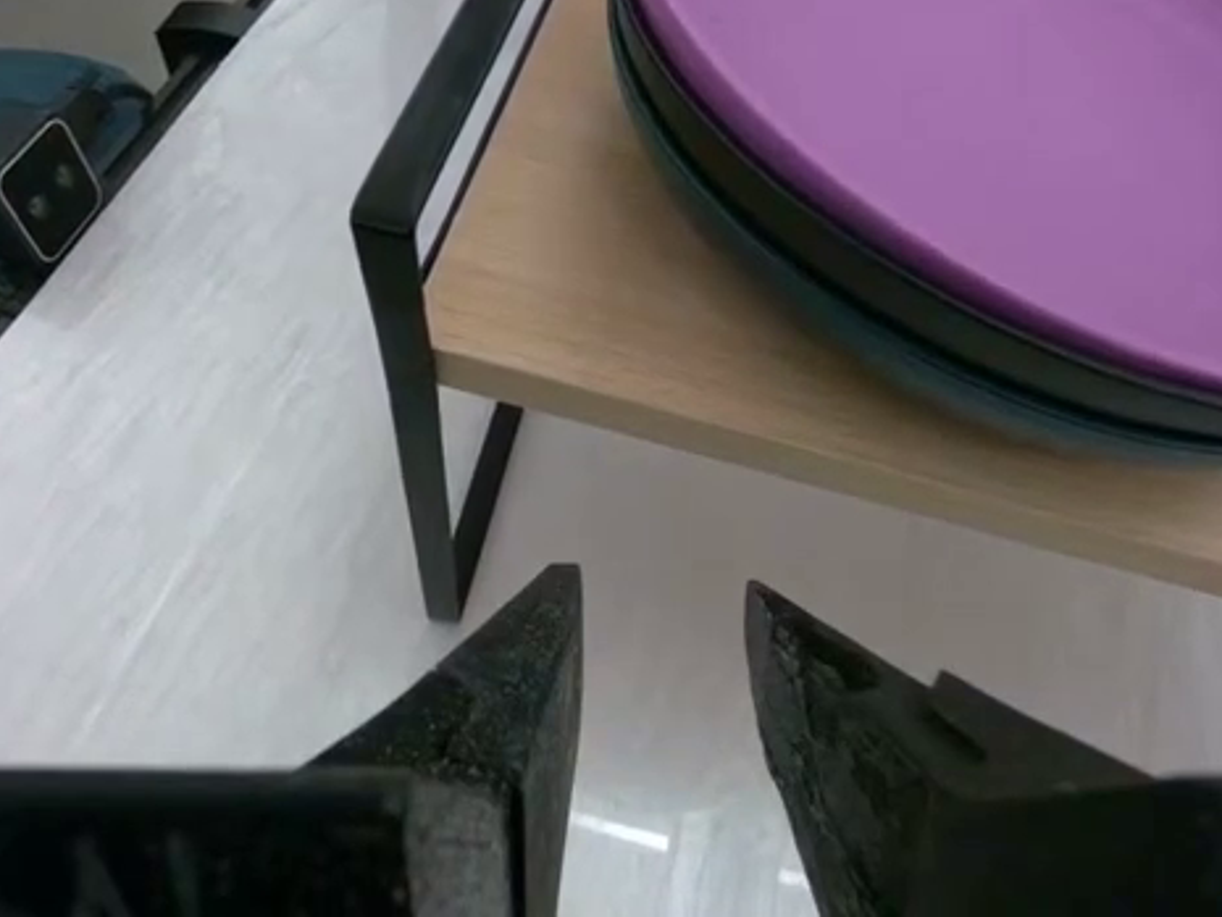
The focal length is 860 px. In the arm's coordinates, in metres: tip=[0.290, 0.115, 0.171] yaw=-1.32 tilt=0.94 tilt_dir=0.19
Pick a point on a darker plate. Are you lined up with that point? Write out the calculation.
Darker plate: at (879, 303)
Where the gripper would land if lowered vertically: (552, 827)
Gap right in the picture: about 0.037 m
Gap up in the picture: about 0.048 m
Picture right, in the arm's axes = (cos(yaw), sin(yaw)) = (cos(-1.32), sin(-1.32)) = (0.248, -0.969)
Picture up, in the arm's axes = (-sin(yaw), cos(yaw)) = (0.969, 0.248)
Move = gap right * picture right + gap up * picture up = 0.037 * (0.248, -0.969) + 0.048 * (0.969, 0.248) = (0.056, -0.024) m
Goal = tip + move = (0.290, 0.115) + (0.056, -0.024) = (0.346, 0.091) m
Length of the move = sqrt(0.056^2 + (-0.024)^2) = 0.061 m
Lined up (within 0.02 m)? 0.061 >= 0.02, so no
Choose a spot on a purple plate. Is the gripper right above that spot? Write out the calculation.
Purple plate: at (1091, 153)
Where the gripper would land if lowered vertically: (552, 827)
Gap right in the picture: about 0.099 m
Gap up in the picture: about 0.106 m
Picture right, in the arm's axes = (cos(yaw), sin(yaw)) = (cos(-1.32), sin(-1.32)) = (0.248, -0.969)
Picture up, in the arm's axes = (-sin(yaw), cos(yaw)) = (0.969, 0.248)
Move = gap right * picture right + gap up * picture up = 0.099 * (0.248, -0.969) + 0.106 * (0.969, 0.248) = (0.127, -0.070) m
Goal = tip + move = (0.290, 0.115) + (0.127, -0.070) = (0.417, 0.045) m
Length of the move = sqrt(0.127^2 + (-0.070)^2) = 0.145 m
Lined up (within 0.02 m)? 0.145 >= 0.02, so no
